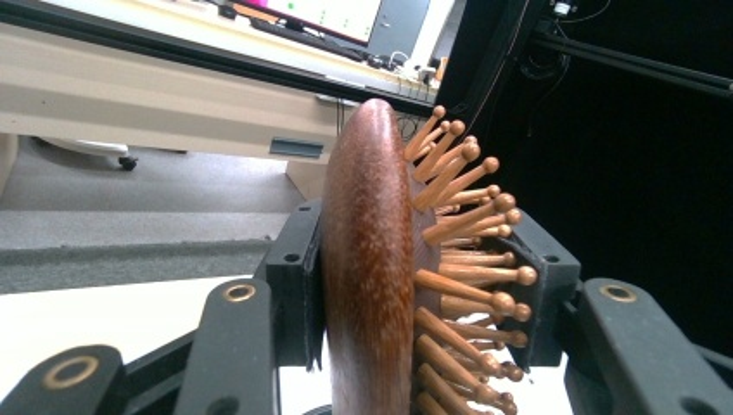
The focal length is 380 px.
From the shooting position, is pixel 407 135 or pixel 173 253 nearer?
pixel 173 253

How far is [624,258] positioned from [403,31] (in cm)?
414.2

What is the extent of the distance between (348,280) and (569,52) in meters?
1.35

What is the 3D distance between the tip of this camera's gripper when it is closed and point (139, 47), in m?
0.87

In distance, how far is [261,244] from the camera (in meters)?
1.46

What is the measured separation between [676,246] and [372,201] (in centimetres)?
126.1

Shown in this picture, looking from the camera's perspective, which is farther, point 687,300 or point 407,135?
point 407,135

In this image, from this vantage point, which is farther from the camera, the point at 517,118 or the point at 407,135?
the point at 407,135

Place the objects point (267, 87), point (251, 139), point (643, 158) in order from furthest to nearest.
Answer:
1. point (251, 139)
2. point (267, 87)
3. point (643, 158)

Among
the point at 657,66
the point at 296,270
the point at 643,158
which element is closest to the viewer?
the point at 296,270

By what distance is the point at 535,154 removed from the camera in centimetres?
135.2

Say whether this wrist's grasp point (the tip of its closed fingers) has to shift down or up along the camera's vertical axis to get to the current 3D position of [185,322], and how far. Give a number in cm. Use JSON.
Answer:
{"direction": "down", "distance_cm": 9.3}

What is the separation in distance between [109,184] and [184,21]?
790 mm

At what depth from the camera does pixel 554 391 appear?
378mm

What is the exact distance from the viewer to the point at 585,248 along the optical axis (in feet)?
3.97

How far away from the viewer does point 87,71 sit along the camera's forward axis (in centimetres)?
99.7

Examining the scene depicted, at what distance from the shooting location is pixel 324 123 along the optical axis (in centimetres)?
140.8

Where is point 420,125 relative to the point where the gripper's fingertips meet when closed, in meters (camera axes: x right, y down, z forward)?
(0.228, -0.357, 1.502)

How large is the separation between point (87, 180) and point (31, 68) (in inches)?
23.08

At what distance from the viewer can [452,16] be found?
14.805ft

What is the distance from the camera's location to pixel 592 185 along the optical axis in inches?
46.81

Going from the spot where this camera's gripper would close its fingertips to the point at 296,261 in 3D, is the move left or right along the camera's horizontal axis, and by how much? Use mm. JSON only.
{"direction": "left", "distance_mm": 26}

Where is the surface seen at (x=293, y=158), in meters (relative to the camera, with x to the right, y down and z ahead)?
(-0.280, -0.187, 1.445)

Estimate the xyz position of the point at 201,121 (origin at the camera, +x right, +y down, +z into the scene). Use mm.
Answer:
(-535, -276, 1215)

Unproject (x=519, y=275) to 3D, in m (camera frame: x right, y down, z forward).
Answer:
(0.035, 0.016, 0.084)

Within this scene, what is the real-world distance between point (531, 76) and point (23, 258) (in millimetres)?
1649

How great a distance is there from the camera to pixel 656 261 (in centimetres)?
104.8
